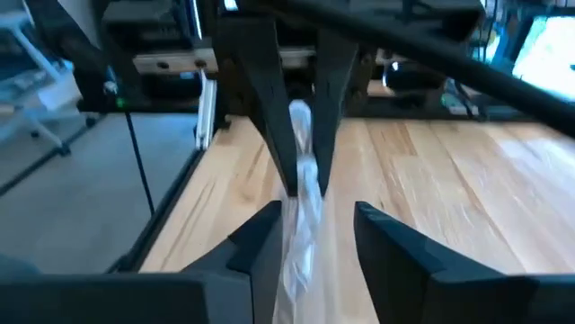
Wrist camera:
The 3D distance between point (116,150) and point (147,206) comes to 63.0 centimetres.
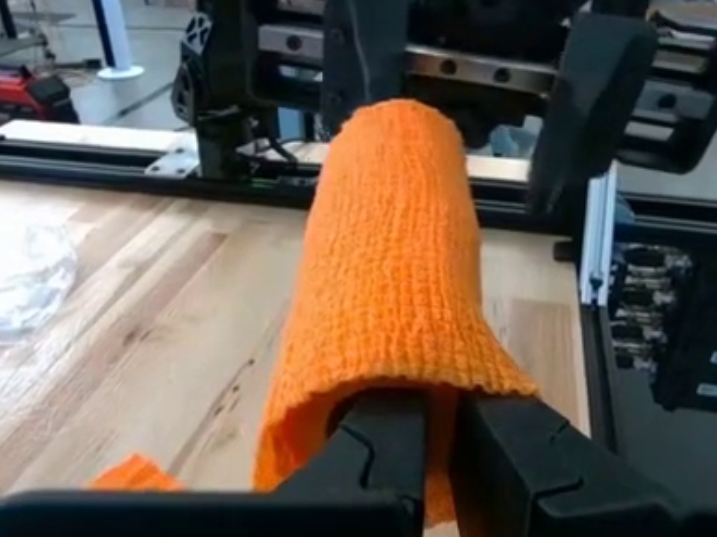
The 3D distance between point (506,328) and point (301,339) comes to 37.3 centimetres.
